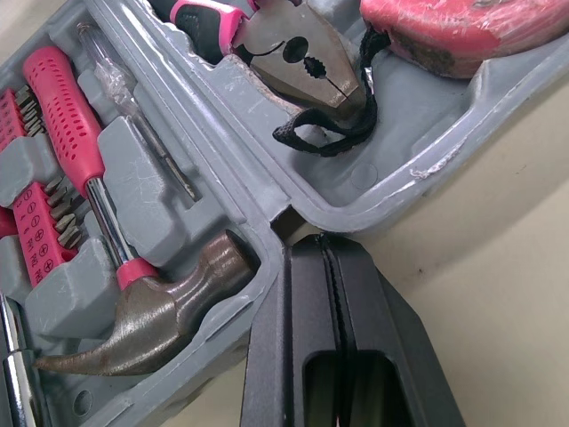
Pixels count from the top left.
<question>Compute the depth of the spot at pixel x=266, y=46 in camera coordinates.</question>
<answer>0.116 metres</answer>
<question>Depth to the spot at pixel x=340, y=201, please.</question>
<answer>0.103 metres</answer>
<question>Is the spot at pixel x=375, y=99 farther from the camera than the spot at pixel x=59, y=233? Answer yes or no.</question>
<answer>no</answer>
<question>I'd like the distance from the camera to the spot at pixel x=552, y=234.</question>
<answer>0.082 metres</answer>
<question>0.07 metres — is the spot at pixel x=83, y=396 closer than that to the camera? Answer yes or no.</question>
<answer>no</answer>
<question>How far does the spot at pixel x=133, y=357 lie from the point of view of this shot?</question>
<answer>0.097 metres</answer>
